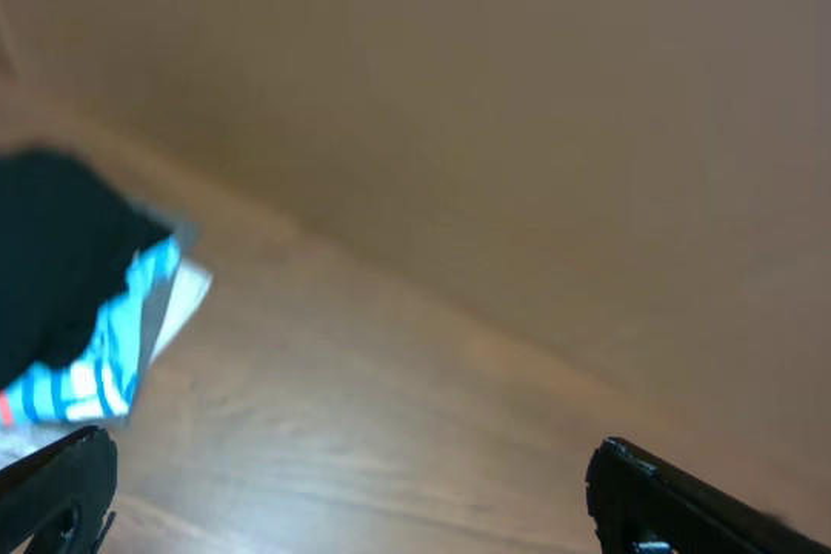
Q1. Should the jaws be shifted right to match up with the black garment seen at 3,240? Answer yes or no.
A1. No.

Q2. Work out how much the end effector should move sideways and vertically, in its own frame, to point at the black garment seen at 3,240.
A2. 279 millimetres left, 73 millimetres down.

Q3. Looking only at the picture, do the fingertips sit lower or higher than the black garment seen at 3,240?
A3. Lower.

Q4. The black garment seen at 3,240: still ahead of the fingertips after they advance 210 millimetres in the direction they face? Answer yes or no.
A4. Yes.

